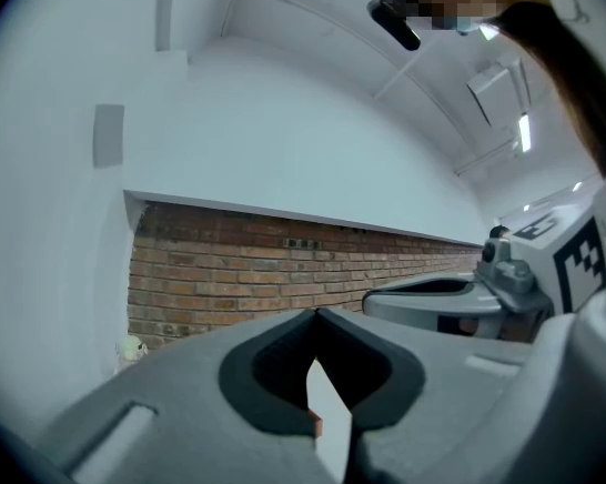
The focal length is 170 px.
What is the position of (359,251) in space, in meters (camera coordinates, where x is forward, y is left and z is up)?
(1.029, -0.355, -0.063)

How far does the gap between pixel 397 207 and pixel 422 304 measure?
1.195 metres

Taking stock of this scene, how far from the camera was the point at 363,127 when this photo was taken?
46.36 inches

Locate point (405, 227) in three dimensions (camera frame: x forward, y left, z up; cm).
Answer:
(108.6, -74.3, 10.1)

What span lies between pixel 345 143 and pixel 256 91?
0.672 meters

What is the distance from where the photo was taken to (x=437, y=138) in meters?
1.999

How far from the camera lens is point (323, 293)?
2.837 ft

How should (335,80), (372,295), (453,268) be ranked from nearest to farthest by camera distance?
(372,295)
(335,80)
(453,268)

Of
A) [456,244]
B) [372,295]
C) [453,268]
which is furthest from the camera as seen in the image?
[456,244]

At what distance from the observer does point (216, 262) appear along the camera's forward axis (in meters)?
0.694

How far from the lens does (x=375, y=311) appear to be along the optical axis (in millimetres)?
134

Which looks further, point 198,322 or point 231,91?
point 231,91

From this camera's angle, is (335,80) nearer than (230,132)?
No

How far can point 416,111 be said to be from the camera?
1.628 meters

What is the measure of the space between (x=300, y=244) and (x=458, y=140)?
3.447 metres

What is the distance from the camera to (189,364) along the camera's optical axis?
0.051 meters

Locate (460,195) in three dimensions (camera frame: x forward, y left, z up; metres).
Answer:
(2.091, -2.651, 0.742)

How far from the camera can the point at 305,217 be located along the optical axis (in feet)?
2.600

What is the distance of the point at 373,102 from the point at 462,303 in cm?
221.9

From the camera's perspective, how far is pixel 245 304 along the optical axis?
70.4cm

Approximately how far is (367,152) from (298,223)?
792 millimetres

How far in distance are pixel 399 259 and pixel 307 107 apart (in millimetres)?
1309
